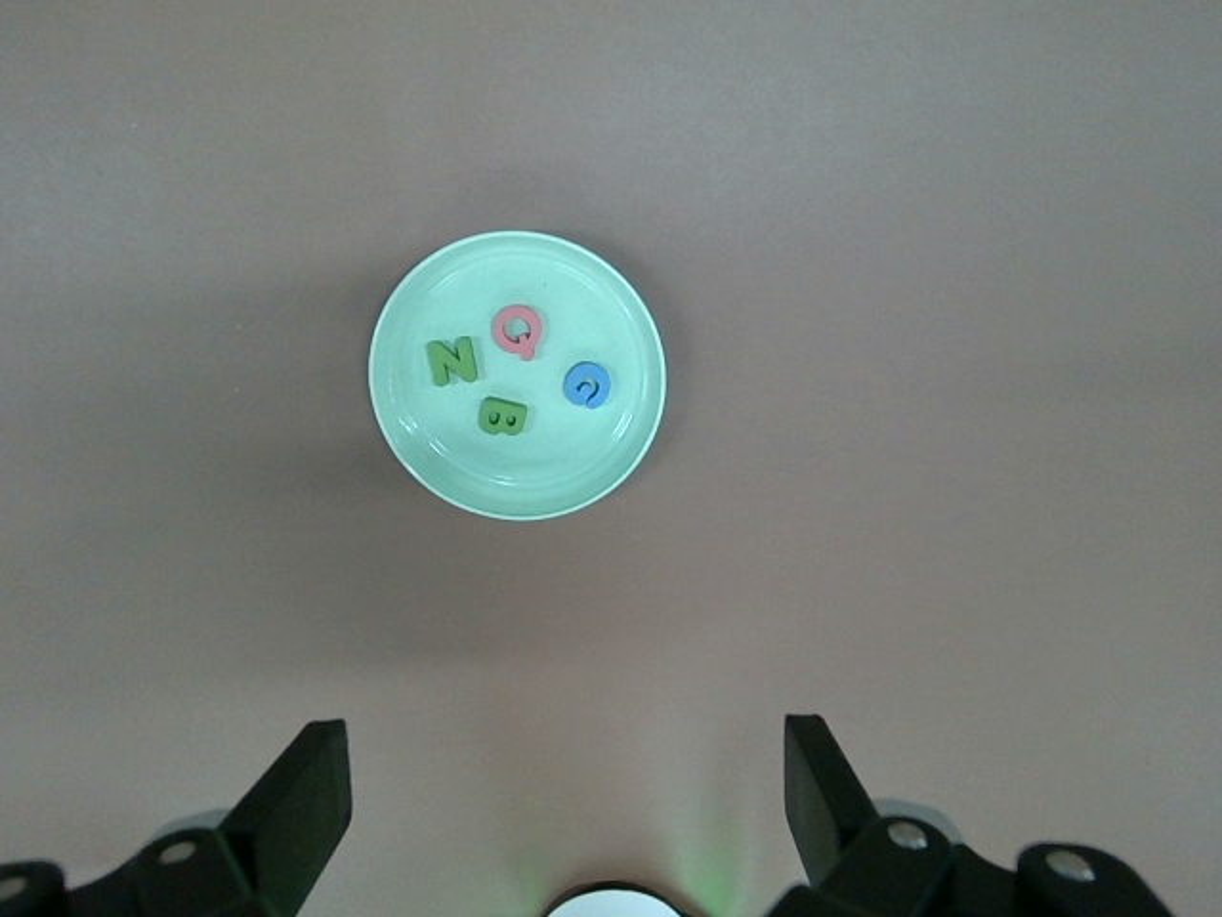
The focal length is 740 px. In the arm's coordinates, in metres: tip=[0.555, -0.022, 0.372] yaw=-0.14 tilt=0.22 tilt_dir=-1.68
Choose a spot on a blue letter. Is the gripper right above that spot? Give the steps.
Blue letter: pixel (590, 386)
Spot straight below the gripper: (589, 373)
Gap right in the image: about 0.001 m
Gap up in the image: about -0.010 m
Image right, in the arm's axes = (cos(yaw), sin(yaw)) = (cos(-0.14), sin(-0.14)) = (0.990, -0.140)
Image up, in the arm's axes = (-sin(yaw), cos(yaw)) = (0.140, 0.990)
Move = gap right * image right + gap up * image up = 0.001 * (0.990, -0.140) + (-0.010) * (0.140, 0.990) = (0.000, -0.010) m
Target = tip + move = (0.555, -0.022) + (0.000, -0.010) = (0.555, -0.032) m
Distance to move = sqrt(0.000^2 + (-0.010)^2) = 0.010 m
Lined up (within 0.02 m)? 0.010 < 0.02, so yes
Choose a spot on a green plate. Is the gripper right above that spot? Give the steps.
Green plate: pixel (518, 375)
Spot straight below the gripper: (589, 373)
Gap right in the image: about -0.049 m
Gap up in the image: about -0.002 m
Image right, in the arm's axes = (cos(yaw), sin(yaw)) = (cos(-0.14), sin(-0.14)) = (0.990, -0.140)
Image up, in the arm's axes = (-sin(yaw), cos(yaw)) = (0.140, 0.990)
Move = gap right * image right + gap up * image up = -0.049 * (0.990, -0.140) + (-0.002) * (0.140, 0.990) = (-0.049, 0.005) m
Target = tip + move = (0.555, -0.022) + (-0.049, 0.005) = (0.506, -0.017) m
Distance to move = sqrt((-0.049)^2 + 0.005^2) = 0.049 m
Lined up (within 0.02 m)? 0.049 >= 0.02, so no
